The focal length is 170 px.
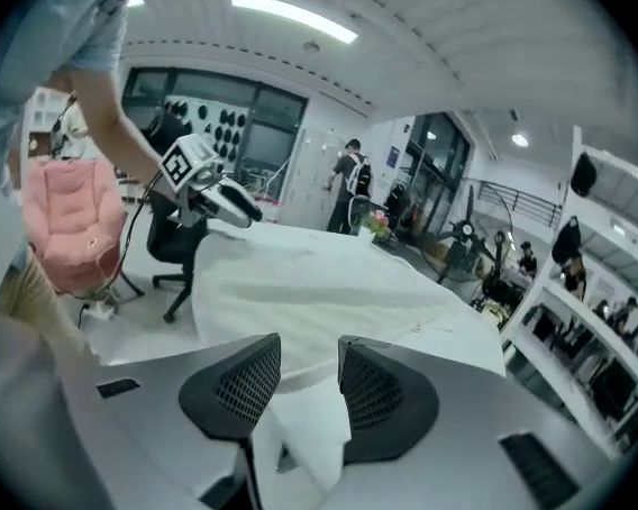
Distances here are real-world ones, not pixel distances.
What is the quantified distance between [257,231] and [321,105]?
3383 mm

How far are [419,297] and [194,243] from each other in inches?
34.47

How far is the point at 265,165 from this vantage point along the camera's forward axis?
2917 millimetres

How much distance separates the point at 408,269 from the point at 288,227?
48.7 centimetres

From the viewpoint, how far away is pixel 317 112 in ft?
8.34

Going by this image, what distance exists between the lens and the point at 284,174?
303.8 cm

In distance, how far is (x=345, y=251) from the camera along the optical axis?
0.55 metres

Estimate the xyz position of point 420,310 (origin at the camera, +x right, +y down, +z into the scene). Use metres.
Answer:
(0.233, 0.127, 0.349)

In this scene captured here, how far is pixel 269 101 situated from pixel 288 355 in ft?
12.57

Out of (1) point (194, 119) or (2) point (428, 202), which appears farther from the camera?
(2) point (428, 202)

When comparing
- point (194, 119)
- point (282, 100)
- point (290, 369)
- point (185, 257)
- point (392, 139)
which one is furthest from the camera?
point (392, 139)

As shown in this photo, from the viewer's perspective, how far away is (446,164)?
14.713 feet

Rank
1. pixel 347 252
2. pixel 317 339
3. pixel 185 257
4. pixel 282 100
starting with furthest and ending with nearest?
pixel 282 100 > pixel 185 257 > pixel 347 252 > pixel 317 339

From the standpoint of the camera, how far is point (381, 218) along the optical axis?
69.3 cm

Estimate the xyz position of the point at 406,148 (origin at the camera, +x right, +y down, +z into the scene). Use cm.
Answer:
(230.8, -276.6, 377.4)

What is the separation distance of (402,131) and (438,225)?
147.67 inches

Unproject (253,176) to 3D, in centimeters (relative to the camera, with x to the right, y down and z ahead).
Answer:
(-123.8, -148.8, 291.3)

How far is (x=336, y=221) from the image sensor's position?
2468mm

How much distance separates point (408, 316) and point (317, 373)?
0.24 m

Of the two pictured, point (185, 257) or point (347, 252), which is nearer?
point (347, 252)

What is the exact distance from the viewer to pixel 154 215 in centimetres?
59.0

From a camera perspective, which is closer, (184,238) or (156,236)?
(156,236)

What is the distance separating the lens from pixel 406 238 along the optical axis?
5.01 meters
